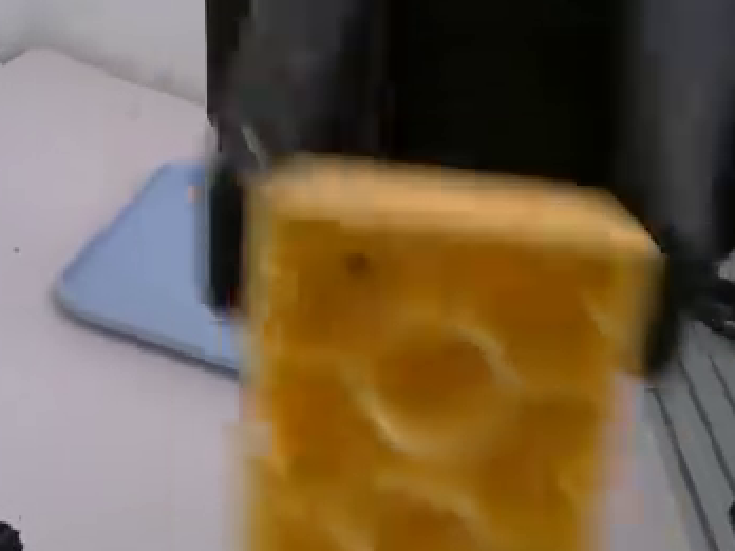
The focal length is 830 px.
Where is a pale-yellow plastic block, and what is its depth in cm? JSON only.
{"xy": [453, 463], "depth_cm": 6.8}
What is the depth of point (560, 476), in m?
0.068
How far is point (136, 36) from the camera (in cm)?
88.4
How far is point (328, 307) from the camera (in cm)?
6.2
